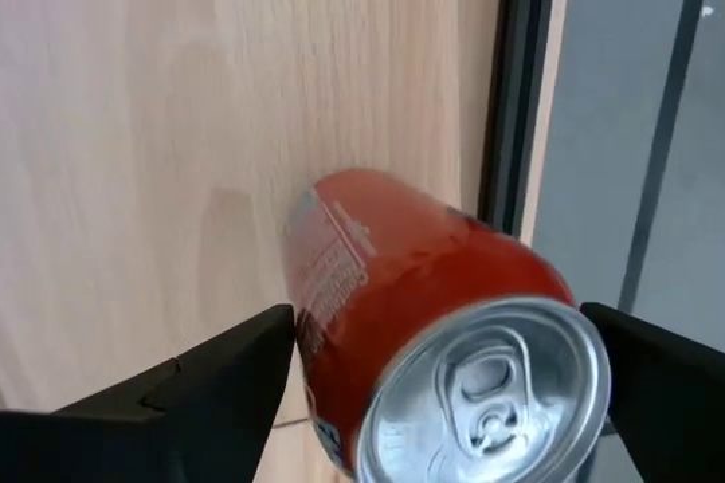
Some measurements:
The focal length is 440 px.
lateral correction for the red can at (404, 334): left: 1.0 centimeters
